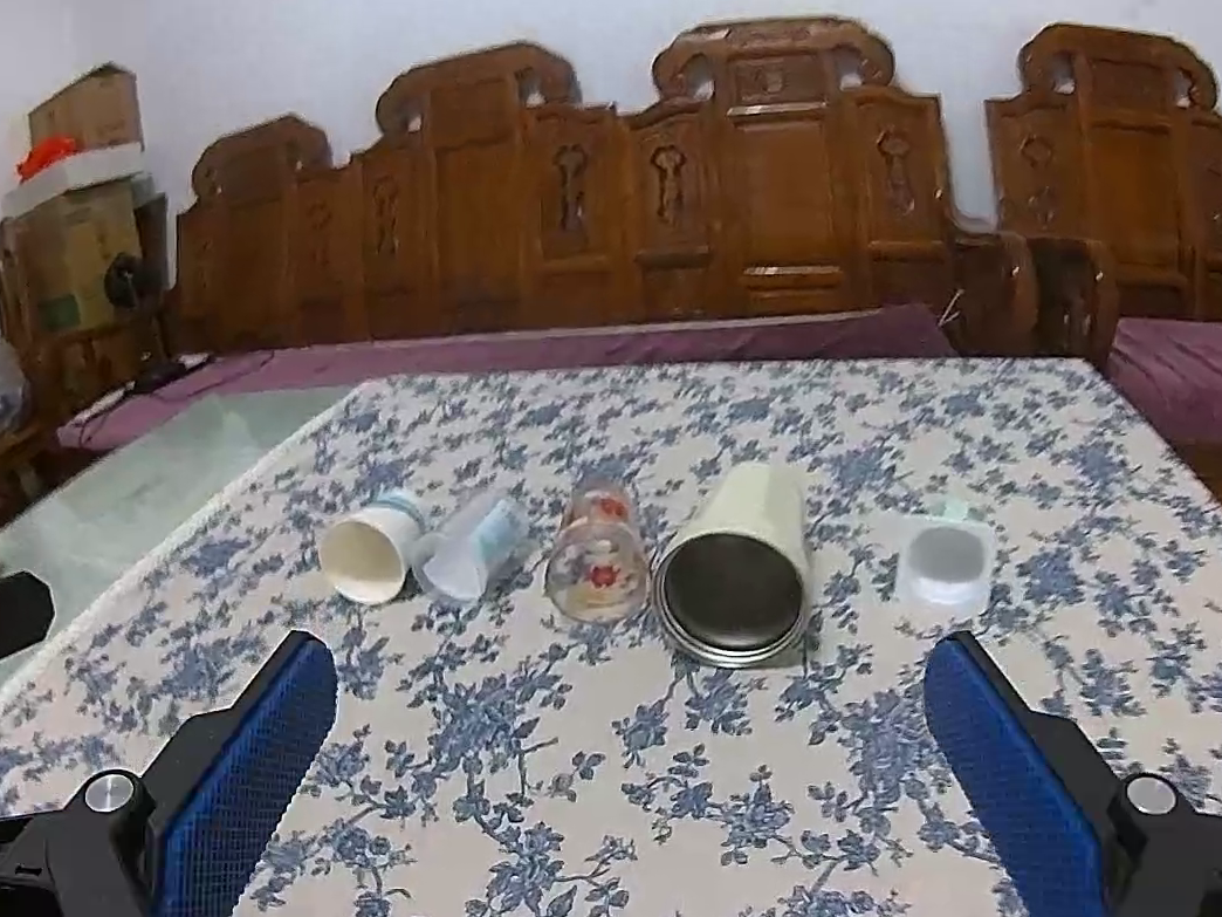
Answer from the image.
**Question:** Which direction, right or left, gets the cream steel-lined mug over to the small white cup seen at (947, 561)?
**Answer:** Right.

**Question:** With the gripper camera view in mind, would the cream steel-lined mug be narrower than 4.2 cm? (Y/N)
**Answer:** N.

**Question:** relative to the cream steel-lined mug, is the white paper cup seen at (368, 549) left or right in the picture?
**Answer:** Left.

